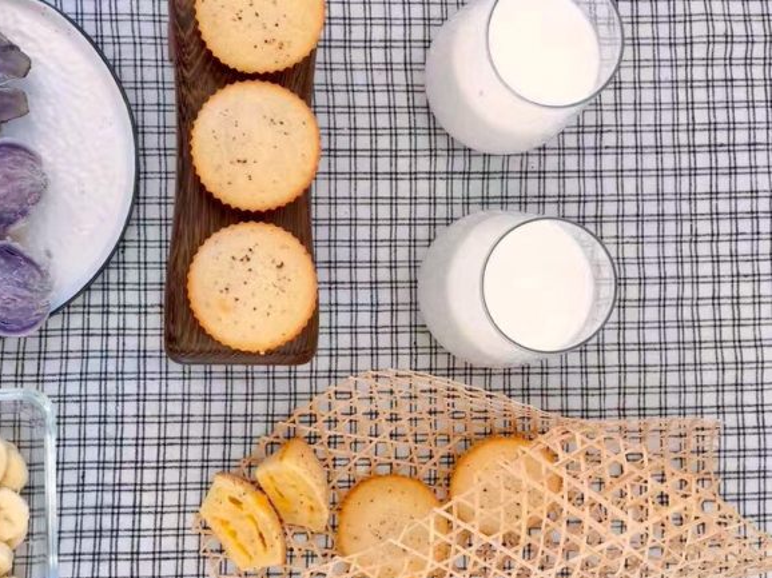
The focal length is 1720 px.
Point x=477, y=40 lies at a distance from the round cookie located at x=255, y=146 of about 13 cm.
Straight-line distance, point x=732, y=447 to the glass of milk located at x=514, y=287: 21 cm.
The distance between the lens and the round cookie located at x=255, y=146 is 94 cm.
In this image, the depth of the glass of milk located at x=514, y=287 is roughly 92 cm.
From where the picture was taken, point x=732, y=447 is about 103 cm away.
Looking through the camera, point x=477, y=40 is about 93 cm away.
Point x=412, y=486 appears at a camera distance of 99 cm.
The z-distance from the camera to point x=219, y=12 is 93 cm.
